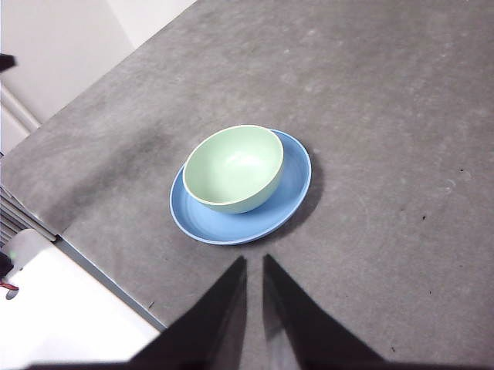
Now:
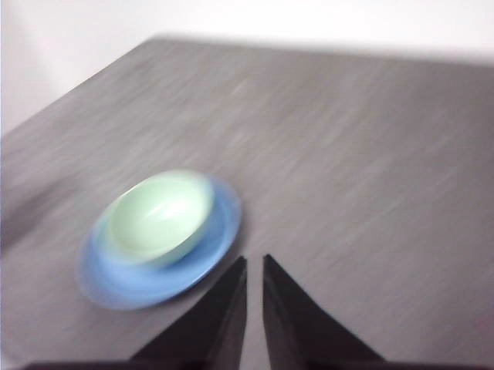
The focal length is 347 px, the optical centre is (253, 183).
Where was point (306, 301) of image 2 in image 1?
on the gripper
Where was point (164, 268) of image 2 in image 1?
[242, 213]
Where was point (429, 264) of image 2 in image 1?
out of view
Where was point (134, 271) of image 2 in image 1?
[212, 216]
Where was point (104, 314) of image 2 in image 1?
[187, 252]
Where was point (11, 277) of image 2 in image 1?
[104, 216]
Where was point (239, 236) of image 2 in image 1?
[311, 187]
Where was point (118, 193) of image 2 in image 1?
[193, 143]
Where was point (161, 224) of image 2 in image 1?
[235, 174]
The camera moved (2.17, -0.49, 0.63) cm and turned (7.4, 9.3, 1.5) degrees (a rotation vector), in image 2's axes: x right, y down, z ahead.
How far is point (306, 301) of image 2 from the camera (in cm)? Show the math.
In image 1: it moves with the camera, so can't triangulate
Estimated depth ~ 9.0 cm
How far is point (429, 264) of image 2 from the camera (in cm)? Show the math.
In image 1: out of view, so can't triangulate
Estimated depth ~ 40.2 cm
